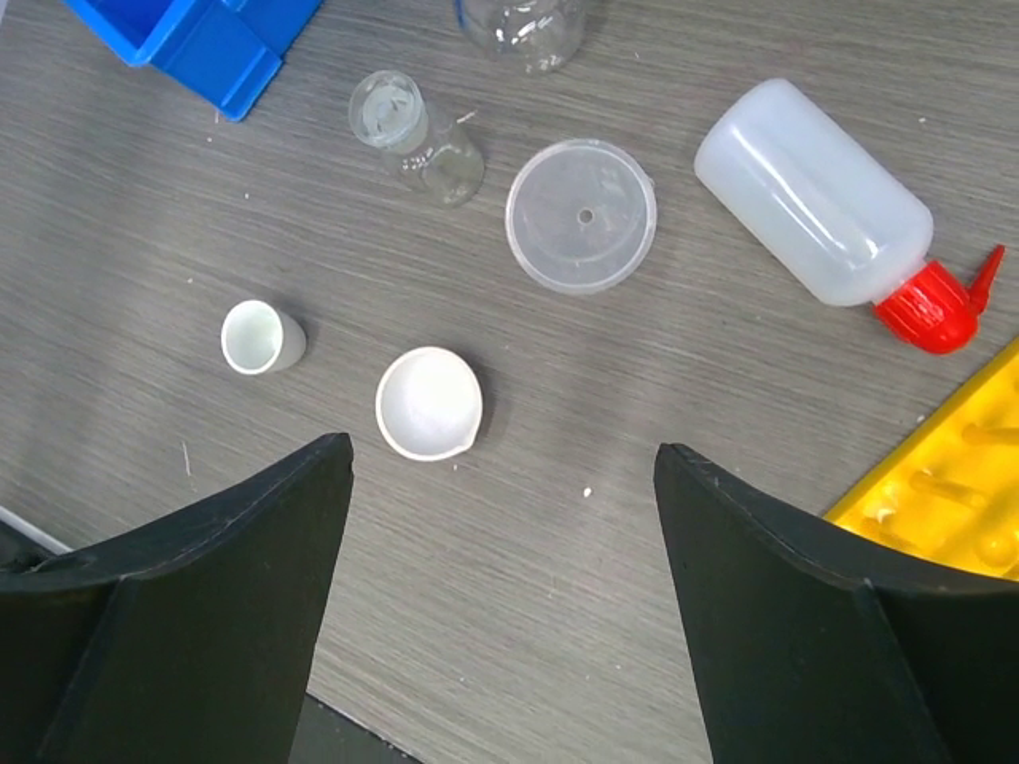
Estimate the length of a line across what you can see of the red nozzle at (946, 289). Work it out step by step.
Actual span ≈ 3.7 cm
Edge pixels: (926, 264), (978, 329)
Span in pixels = √((978 - 926)² + (329 - 264)²) = 83 px
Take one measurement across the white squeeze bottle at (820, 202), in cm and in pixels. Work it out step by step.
Actual span ≈ 14.7 cm
Edge pixels: (716, 122), (977, 324)
Span in pixels = √((977 - 716)² + (324 - 122)²) = 330 px
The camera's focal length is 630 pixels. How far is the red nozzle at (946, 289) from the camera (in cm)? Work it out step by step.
Depth = focal length · actual span / span in pixels = 630 · 3.7 / 83 = 28.1 cm
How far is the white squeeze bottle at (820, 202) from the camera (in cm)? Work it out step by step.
Depth = focal length · actual span / span in pixels = 630 · 14.7 / 330 = 28.1 cm
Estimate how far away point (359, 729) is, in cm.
38.3
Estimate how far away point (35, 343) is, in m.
0.48
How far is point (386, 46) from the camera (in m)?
0.41
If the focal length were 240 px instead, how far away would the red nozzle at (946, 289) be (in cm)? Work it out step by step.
Depth = focal length · actual span / span in pixels = 240 · 3.7 / 83 = 10.7 cm
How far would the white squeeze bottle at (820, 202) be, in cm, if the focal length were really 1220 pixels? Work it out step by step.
Depth = focal length · actual span / span in pixels = 1220 · 14.7 / 330 = 54.3 cm
